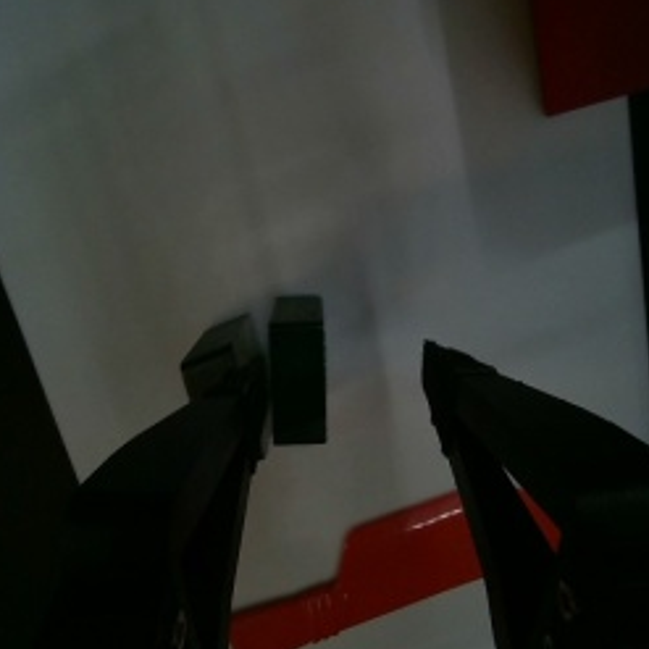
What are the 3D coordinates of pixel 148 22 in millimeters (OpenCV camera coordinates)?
(-63, -81, 146)

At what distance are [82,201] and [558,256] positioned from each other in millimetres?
188

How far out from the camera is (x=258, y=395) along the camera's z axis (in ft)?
0.439

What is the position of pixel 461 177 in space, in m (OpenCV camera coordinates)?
(0.052, -0.042, 0.157)

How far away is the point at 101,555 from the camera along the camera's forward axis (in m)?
0.070

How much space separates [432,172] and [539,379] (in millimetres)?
81

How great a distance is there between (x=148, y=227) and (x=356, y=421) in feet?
0.339

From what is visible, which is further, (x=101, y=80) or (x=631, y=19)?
(x=101, y=80)

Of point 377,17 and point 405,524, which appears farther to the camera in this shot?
point 405,524

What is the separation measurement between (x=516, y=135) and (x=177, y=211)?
0.131 meters

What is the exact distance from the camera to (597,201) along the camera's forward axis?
0.519ft

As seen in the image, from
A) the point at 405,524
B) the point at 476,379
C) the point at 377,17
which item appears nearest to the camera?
the point at 476,379

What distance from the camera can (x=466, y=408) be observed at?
111 mm

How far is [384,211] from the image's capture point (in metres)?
0.159

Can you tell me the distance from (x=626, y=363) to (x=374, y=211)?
0.388ft

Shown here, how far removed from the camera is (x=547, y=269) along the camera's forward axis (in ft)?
0.536

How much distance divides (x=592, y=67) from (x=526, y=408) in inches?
3.82

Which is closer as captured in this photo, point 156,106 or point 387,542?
point 156,106

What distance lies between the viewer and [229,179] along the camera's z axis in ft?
0.515

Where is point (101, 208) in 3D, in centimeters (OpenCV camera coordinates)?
(-8.7, -3.4, 15.9)

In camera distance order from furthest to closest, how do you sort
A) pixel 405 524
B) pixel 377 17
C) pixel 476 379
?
pixel 405 524 → pixel 377 17 → pixel 476 379

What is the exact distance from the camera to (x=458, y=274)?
0.539 ft

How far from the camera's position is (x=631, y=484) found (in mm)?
71
